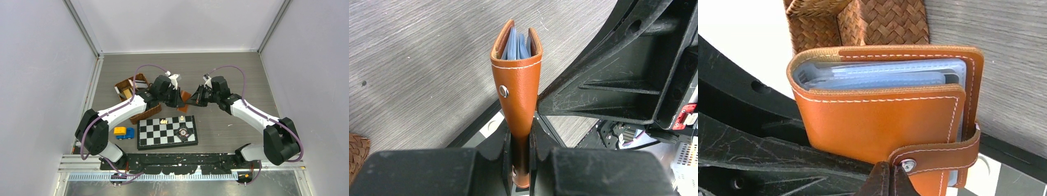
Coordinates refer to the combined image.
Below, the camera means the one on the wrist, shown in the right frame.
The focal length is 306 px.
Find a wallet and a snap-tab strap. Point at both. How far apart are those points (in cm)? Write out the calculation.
Wallet: pixel (877, 123), depth ≈ 13.0 cm
Snap-tab strap: pixel (941, 156), depth ≈ 13.9 cm
Difference in the image plane ≈ 3.2 cm
Depth difference = 13.9 - 13.0 = 0.9 cm
Straight-line distance = √(difference in the image plane² + depth difference²) = √(3.2² + 0.9²) = 3.3 cm
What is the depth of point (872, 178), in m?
0.117
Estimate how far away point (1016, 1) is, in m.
0.228
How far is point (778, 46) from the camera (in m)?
0.702
